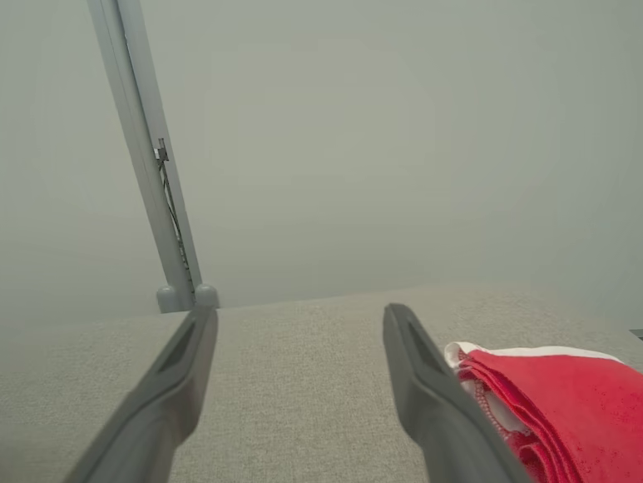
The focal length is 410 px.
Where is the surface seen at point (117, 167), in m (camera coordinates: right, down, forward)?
(-0.336, -0.121, 0.660)

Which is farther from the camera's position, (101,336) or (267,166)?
(267,166)

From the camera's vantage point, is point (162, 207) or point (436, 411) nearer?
point (436, 411)

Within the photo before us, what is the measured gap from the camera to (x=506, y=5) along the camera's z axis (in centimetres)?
60.6

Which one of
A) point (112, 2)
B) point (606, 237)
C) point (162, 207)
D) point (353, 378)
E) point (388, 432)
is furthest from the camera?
point (606, 237)

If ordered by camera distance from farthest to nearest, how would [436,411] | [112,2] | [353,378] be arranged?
[112,2] > [353,378] > [436,411]

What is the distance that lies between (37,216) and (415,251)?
0.66m

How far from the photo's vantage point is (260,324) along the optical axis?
400mm

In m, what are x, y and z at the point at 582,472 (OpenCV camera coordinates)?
(0.113, 0.100, 0.174)

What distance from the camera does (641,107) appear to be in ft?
2.19

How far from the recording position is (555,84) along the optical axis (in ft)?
2.13

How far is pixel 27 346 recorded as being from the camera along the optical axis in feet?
1.26

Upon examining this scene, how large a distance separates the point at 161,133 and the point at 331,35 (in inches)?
11.54

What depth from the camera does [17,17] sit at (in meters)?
0.56

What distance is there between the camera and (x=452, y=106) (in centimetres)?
65.5

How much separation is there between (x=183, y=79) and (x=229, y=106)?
75mm

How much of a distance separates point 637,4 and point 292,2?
1.585 feet

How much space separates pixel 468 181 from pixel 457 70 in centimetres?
17.1

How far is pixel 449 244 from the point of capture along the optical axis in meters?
0.75

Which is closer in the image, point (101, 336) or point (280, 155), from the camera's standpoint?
point (101, 336)

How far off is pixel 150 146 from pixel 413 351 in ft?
2.20

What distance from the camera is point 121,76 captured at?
0.61 meters

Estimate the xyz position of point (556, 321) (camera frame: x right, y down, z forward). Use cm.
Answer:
(21.8, 7.5, 39.0)
